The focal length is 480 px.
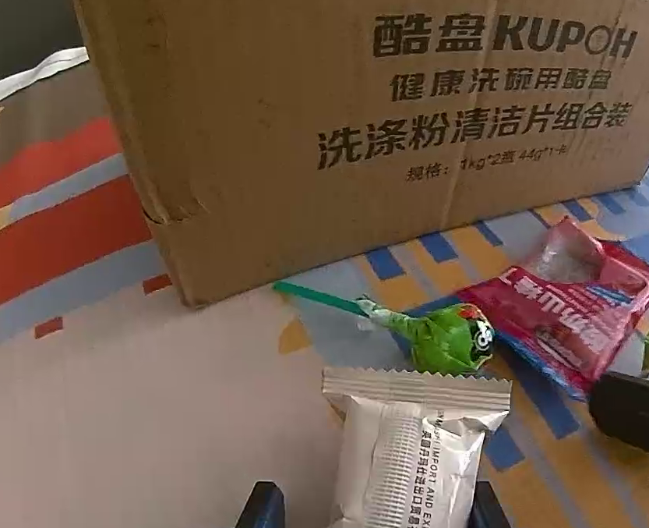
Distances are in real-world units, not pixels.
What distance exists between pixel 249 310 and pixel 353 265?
0.136 feet

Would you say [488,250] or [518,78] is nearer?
[518,78]

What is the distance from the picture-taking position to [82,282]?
184mm

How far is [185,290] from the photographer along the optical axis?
15.7 centimetres

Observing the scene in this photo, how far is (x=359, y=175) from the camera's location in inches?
5.89

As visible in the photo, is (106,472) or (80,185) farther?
(80,185)

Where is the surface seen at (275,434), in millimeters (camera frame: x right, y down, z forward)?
(-15, 49, 133)

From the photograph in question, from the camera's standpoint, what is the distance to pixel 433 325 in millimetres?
132

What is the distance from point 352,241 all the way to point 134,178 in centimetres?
8.1

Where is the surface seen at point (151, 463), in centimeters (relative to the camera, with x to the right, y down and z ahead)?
(-5.3, 5.7, 12.8)

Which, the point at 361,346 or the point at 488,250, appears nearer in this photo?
the point at 361,346

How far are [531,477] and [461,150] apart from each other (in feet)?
0.353

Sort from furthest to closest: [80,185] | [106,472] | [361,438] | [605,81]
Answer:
[80,185], [605,81], [106,472], [361,438]

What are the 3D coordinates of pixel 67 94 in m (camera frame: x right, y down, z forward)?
(-0.216, -0.154, 0.348)

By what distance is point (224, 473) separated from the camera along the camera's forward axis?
0.125 meters

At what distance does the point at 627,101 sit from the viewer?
0.160 meters

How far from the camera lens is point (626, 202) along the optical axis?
0.207m

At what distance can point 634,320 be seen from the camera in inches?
5.49

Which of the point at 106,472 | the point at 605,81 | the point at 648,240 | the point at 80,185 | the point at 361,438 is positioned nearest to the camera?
the point at 361,438

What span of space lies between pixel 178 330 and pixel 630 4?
0.195m

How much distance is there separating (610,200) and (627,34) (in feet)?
0.318

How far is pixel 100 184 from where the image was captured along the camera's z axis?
23.5cm

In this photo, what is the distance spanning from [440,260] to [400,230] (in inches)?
0.75
